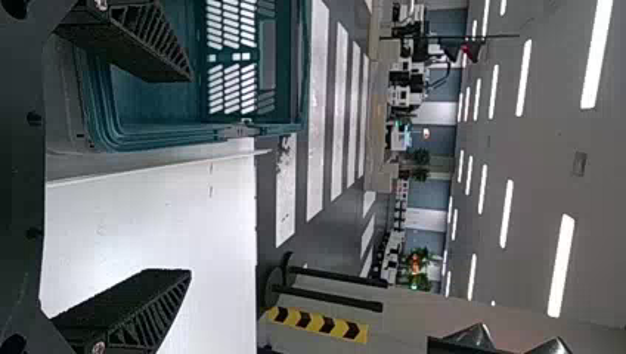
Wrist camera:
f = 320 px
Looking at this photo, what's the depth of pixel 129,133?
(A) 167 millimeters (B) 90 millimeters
A
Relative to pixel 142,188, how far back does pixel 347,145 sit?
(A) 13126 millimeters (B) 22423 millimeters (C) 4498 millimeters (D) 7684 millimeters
C
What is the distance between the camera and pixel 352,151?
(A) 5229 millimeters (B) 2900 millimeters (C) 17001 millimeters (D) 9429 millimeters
A
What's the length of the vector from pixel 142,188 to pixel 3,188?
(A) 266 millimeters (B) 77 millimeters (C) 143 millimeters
A
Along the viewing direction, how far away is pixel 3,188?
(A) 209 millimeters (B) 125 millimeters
B
